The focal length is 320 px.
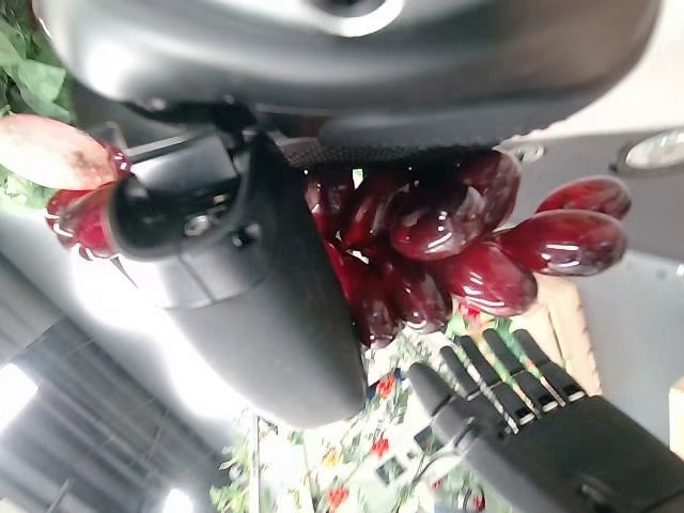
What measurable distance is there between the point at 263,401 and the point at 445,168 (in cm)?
8.4

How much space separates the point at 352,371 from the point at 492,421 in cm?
22.6

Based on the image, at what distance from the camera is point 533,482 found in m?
0.221

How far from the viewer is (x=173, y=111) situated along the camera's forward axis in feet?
0.174

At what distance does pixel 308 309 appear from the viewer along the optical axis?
0.235 ft

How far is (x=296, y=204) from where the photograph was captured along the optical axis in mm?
67

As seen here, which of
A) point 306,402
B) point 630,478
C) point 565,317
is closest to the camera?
point 306,402

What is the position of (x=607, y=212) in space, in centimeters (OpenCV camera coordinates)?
(9.2, -1.9, 10.8)

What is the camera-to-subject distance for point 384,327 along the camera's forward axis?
0.105 metres

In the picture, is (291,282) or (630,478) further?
(630,478)

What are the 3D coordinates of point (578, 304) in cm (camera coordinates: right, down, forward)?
(49.2, 7.2, 65.2)

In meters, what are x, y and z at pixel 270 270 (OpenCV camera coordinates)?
(-0.013, 0.000, 0.061)

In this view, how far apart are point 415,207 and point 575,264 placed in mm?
52

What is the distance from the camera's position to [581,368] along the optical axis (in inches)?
28.68

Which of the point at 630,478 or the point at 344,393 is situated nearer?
the point at 344,393

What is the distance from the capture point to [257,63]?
0.151 ft

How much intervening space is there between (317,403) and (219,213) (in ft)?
0.199

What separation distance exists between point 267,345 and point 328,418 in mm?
42

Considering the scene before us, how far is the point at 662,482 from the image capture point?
19.1 centimetres

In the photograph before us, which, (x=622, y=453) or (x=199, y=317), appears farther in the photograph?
(x=622, y=453)

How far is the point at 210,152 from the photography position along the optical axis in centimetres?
5.6

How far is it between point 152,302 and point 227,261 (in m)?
0.019

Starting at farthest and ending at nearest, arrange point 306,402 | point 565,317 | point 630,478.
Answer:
1. point 565,317
2. point 630,478
3. point 306,402
